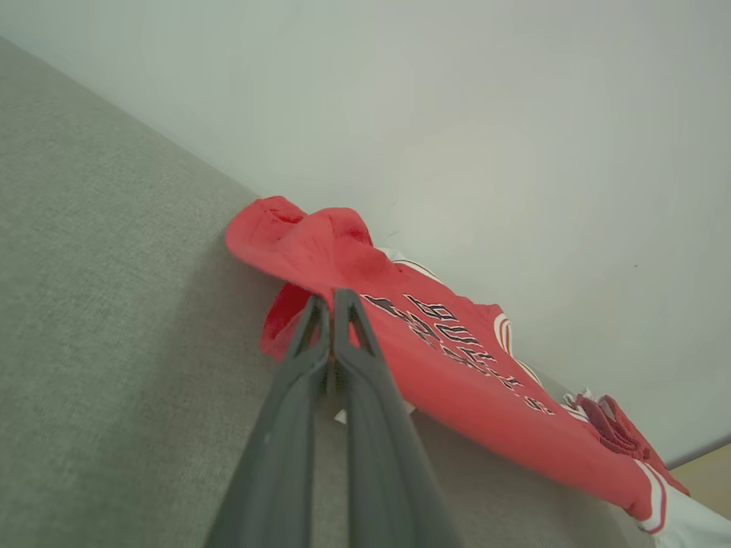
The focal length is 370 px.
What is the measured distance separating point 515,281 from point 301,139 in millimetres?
431

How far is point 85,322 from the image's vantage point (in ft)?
0.487

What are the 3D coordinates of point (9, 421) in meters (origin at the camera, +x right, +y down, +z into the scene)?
(-0.123, 0.051, 0.110)

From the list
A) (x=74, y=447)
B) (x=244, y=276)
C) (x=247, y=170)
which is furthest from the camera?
(x=247, y=170)

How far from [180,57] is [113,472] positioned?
17.57 inches

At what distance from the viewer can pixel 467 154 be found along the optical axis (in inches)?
20.60

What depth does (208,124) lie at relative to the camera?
451 mm

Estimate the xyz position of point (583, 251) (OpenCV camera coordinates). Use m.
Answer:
(0.361, -0.036, 0.642)

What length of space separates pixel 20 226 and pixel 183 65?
0.338 meters

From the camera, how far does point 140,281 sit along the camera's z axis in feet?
0.596

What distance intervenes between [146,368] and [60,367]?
0.033 m

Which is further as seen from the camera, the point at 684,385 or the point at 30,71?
the point at 684,385

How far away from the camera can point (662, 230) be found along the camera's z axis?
24.95 inches

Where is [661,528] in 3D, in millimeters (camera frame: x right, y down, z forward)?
(224, 192, 275)

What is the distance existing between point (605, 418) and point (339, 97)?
0.551 metres

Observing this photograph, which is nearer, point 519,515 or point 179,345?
point 179,345

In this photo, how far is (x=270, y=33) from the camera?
41.1 cm

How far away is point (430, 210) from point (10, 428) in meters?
0.527

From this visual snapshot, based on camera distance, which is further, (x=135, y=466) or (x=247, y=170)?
(x=247, y=170)

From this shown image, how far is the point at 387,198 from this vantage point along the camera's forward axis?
54.4cm

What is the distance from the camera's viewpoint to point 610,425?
1.648ft

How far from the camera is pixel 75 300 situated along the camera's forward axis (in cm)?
15.2

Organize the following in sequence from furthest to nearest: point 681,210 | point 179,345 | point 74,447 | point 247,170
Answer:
point 681,210 > point 247,170 > point 179,345 > point 74,447
